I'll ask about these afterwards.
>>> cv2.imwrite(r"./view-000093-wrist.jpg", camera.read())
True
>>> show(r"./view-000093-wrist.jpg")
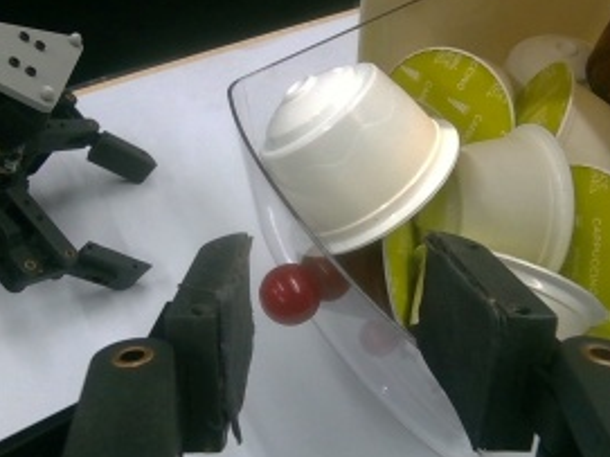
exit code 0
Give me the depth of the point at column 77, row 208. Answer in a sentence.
The estimated depth of the point at column 77, row 208 from the camera is 32.0 cm.
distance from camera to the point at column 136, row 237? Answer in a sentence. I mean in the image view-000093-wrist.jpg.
Seen from the camera, the point at column 136, row 237 lies at a depth of 30.8 cm.
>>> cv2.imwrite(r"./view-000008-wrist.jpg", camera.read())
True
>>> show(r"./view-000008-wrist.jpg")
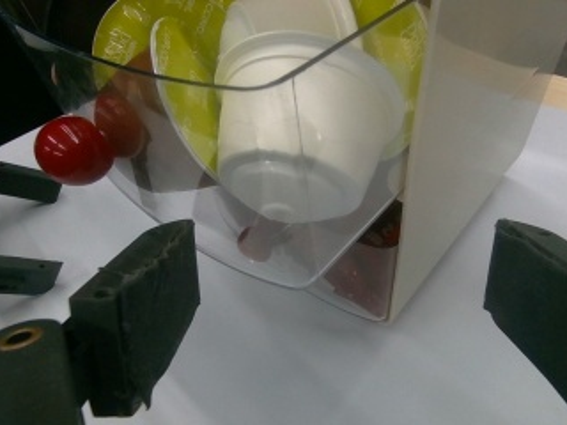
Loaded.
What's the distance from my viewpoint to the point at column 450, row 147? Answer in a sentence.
The point at column 450, row 147 sits 12.6 cm from the camera.
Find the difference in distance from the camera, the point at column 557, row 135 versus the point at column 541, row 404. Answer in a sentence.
The difference in camera distance, the point at column 557, row 135 minus the point at column 541, row 404, is 11.5 cm.
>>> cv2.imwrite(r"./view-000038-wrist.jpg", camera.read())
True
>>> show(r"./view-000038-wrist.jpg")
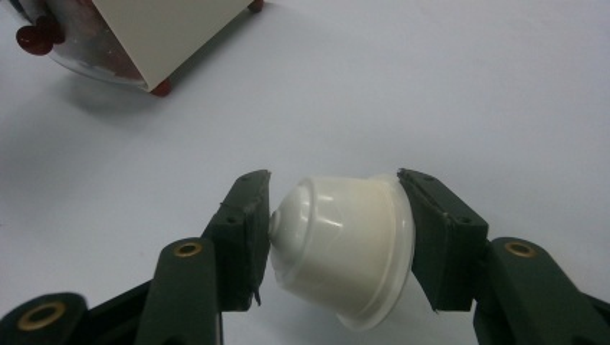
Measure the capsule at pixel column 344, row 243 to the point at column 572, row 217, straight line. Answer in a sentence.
The distance separating the capsule at pixel column 344, row 243 and the point at column 572, row 217 is roughly 13.0 cm.
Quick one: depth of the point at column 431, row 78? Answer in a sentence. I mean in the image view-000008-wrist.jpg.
In camera coordinates, the point at column 431, row 78 has a depth of 9.1 cm.
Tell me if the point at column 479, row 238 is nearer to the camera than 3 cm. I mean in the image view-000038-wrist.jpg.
no
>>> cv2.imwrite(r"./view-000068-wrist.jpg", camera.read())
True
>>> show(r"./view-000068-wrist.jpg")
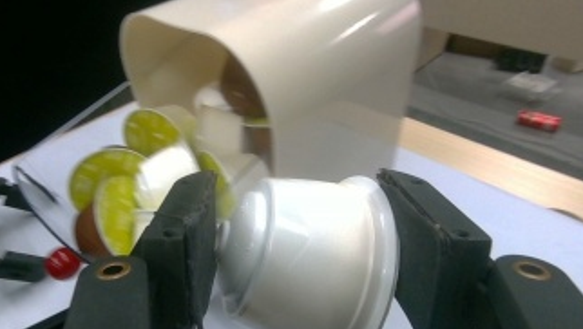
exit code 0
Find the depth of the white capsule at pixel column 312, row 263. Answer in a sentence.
The distance from the camera to the white capsule at pixel column 312, row 263 is 8.2 cm.
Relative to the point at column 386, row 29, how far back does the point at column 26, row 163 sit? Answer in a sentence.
The point at column 26, row 163 is more remote from the camera than the point at column 386, row 29 by 19.7 cm.
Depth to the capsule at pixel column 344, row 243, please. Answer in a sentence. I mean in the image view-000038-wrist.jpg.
The depth of the capsule at pixel column 344, row 243 is 8.2 cm.
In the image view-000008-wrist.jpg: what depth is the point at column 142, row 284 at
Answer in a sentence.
The camera sees the point at column 142, row 284 at a depth of 7.2 cm.
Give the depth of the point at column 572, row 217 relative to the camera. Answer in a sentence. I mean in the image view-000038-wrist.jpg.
The point at column 572, row 217 sits 14.4 cm from the camera.
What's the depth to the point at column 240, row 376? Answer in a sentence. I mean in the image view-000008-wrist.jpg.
The z-distance from the camera to the point at column 240, row 376 is 19.3 cm.
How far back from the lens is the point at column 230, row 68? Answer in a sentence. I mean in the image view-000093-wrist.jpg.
The point at column 230, row 68 is at a depth of 42.6 cm.
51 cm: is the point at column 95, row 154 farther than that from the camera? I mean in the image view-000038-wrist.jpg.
no
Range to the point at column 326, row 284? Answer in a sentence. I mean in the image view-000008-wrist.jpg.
The distance from the camera to the point at column 326, row 284 is 18.4 cm.
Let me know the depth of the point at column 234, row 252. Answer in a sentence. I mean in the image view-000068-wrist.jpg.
The estimated depth of the point at column 234, row 252 from the camera is 8.7 cm.
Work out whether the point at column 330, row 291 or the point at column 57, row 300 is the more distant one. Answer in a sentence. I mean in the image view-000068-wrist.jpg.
Checking the point at column 330, row 291 against the point at column 57, row 300, the farther from the camera turns out to be the point at column 57, row 300.
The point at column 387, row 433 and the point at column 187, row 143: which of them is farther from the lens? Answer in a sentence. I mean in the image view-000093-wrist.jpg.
Between the point at column 387, row 433 and the point at column 187, row 143, the object deeper in the scene is the point at column 187, row 143.
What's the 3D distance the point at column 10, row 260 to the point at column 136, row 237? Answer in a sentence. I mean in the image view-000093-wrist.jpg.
A straight line from the point at column 10, row 260 to the point at column 136, row 237 would be 8.9 cm long.
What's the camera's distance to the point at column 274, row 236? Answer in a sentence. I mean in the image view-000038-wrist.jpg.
The point at column 274, row 236 has a depth from the camera of 9.2 cm.
